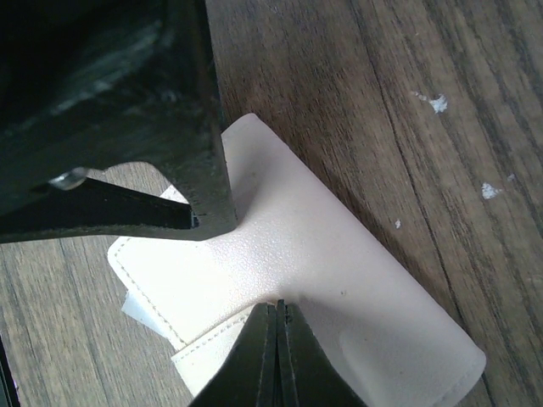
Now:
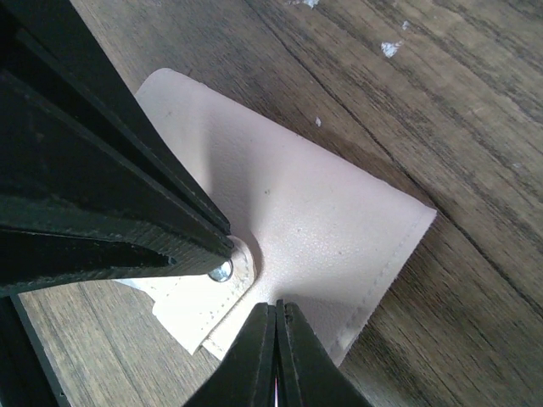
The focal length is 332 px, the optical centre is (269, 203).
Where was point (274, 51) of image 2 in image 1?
[382, 133]
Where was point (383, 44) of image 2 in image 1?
[485, 184]
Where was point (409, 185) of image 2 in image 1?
[454, 315]
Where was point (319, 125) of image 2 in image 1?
[397, 227]
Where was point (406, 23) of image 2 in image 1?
[513, 176]
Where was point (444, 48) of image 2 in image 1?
[533, 215]
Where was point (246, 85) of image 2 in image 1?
[340, 151]
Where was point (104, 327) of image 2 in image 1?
[86, 320]
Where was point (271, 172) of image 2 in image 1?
[354, 271]
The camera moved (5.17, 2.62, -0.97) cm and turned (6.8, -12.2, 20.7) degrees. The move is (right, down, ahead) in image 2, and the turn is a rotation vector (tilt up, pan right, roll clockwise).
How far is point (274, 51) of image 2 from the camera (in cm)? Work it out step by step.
In image 1: (382, 133)
Lens distortion: small
With the camera's turn undone = (382, 133) rotated by (-6.8, 12.2, -20.7) degrees = (434, 117)
Disparity in x = 434 − 274 = 160 px
Pixels from centre = 434 − 269 = 165 px
Depth = (focal length × move right − pixels from centre × move ahead) ÷ disparity = (332 × 5.17 − 165 × (-0.97)) ÷ 160 = (1716.44 − (-160.05)) ÷ 160 = 1876.49 ÷ 160 = 11.7 cm
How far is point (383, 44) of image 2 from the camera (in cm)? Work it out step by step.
In image 1: (485, 184)
Lens distortion: small
With the camera's turn undone = (485, 184) rotated by (-6.8, 12.2, -20.7) degrees = (579, 121)
Disparity in x = 579 − 383 = 196 px
Pixels from centre = 579 − 269 = 310 px
Depth = (focal length × move right − pixels from centre × move ahead) ÷ disparity = (332 × 5.17 − 310 × (-0.97)) ÷ 196 = (1716.44 − (-300.7)) ÷ 196 = 2017.14 ÷ 196 = 10.3 cm
